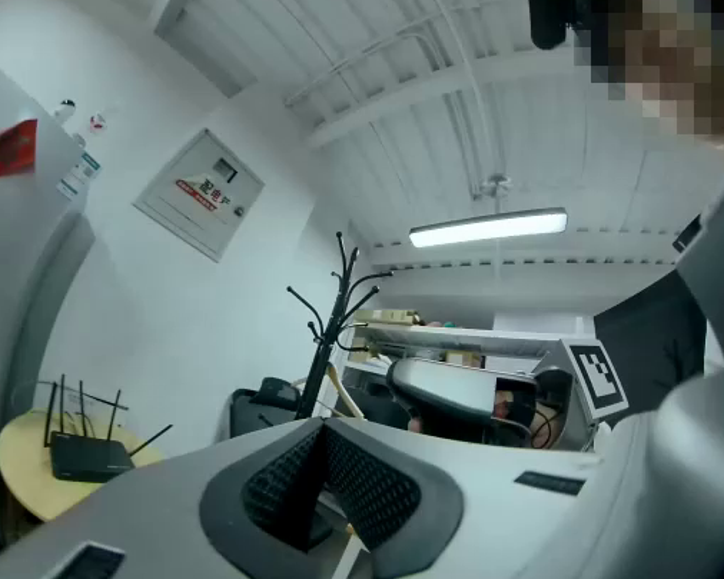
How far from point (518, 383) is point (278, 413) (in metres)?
1.38

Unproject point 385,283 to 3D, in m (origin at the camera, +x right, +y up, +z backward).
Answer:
(0.346, 0.086, -3.186)

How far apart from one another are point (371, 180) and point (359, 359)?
5.683ft

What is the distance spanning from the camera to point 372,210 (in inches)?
90.25

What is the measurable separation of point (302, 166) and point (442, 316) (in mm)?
2706

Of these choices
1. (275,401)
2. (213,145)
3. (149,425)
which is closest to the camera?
(149,425)

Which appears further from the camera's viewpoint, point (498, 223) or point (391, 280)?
point (391, 280)

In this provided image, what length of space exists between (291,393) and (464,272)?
2.44 meters

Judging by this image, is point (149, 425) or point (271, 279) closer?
point (149, 425)

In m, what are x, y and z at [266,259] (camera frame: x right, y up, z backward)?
(-0.566, 0.188, -1.211)

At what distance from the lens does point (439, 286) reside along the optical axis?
276.1cm

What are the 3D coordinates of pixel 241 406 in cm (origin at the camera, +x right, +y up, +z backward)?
(-64.2, -64.5, -96.1)

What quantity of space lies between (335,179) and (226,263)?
1.46 metres

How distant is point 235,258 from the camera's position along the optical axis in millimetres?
1024

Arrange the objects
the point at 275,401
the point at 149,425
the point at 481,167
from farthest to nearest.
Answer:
the point at 481,167, the point at 275,401, the point at 149,425

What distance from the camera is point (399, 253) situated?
267.3cm

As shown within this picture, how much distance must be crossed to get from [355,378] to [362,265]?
1.36m

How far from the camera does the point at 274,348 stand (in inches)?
49.15

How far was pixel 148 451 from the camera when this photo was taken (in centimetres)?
44.8

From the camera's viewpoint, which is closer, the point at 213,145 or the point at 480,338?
the point at 213,145

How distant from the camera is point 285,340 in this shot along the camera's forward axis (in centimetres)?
133.9

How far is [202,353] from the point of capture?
0.84 meters

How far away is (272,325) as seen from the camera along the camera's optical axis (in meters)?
1.24
